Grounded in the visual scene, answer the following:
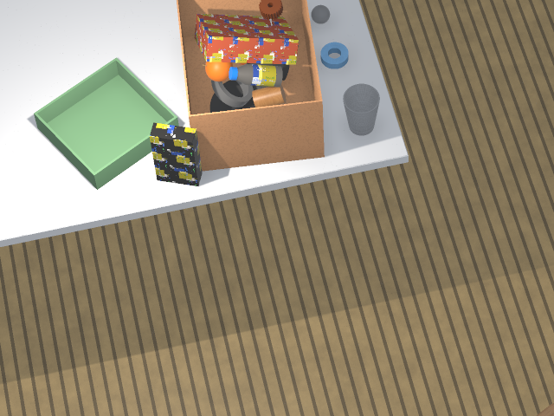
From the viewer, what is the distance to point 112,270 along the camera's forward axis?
4934mm

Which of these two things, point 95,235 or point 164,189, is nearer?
point 164,189

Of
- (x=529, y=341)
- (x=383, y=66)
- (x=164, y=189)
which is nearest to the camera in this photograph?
(x=164, y=189)

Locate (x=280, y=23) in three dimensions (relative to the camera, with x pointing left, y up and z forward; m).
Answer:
(-0.009, 0.432, 4.363)

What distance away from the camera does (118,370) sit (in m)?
4.771

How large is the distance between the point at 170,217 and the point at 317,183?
411mm

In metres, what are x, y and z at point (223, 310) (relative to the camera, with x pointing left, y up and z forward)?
(0.139, -0.268, 4.854)

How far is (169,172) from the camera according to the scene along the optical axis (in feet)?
13.981

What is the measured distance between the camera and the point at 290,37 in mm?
4274

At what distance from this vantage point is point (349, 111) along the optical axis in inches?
167.96

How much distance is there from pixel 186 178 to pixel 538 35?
1.467m

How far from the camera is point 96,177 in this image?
4257mm

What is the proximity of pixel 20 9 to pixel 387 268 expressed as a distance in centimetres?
117.3

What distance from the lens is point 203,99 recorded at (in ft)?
14.503

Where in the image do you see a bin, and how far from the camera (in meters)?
(104, 122), 4.395 meters

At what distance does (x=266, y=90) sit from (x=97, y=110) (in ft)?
1.401

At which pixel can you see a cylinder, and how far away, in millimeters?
[268,96], 4271 millimeters

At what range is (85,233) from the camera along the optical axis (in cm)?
500.1
